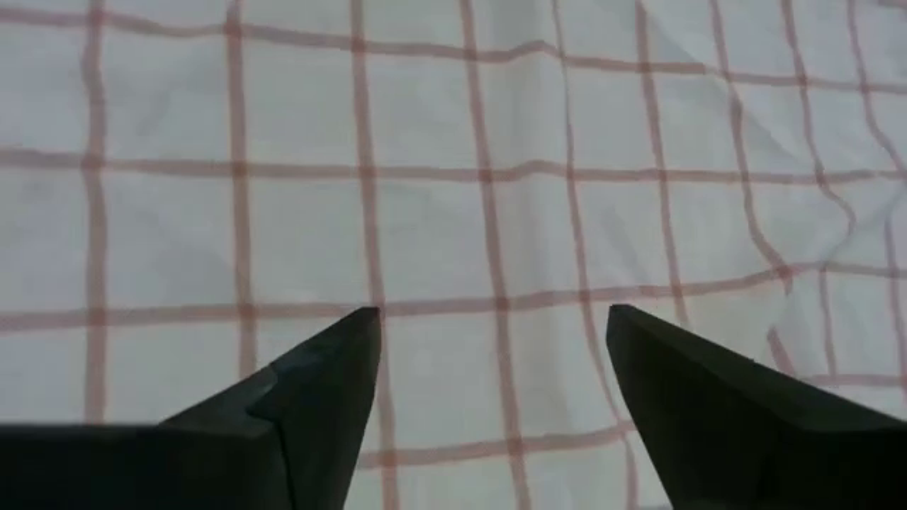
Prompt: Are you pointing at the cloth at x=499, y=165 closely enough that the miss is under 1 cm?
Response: Nope

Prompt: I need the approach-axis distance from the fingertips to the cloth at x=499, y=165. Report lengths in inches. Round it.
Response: 5

